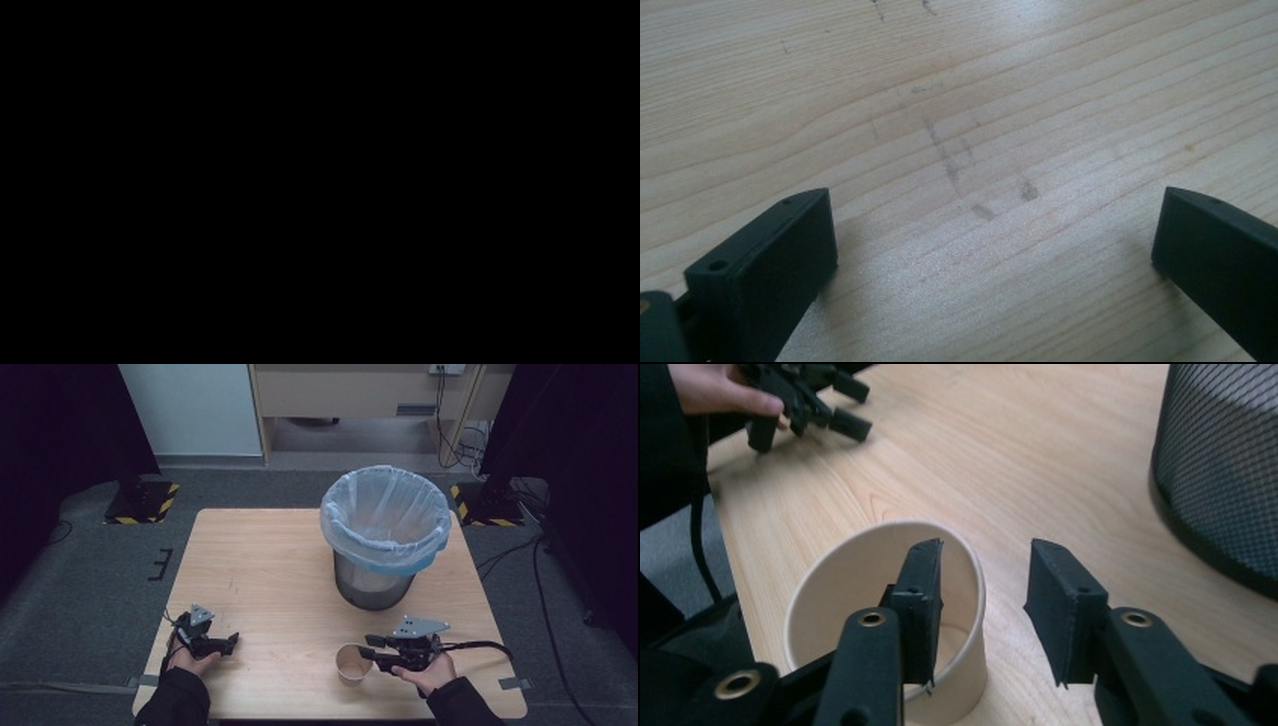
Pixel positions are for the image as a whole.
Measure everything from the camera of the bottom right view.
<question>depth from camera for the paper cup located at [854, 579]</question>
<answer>It's about 14.7 cm away.</answer>
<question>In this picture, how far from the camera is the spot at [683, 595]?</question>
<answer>Estimated at 131.2 cm.</answer>
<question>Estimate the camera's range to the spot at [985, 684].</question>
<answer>17.0 cm.</answer>
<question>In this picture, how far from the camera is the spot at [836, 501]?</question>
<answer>About 30.3 cm.</answer>
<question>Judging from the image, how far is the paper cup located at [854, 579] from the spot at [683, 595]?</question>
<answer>Roughly 159.1 cm in a straight line.</answer>
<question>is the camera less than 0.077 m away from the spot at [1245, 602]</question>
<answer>no</answer>
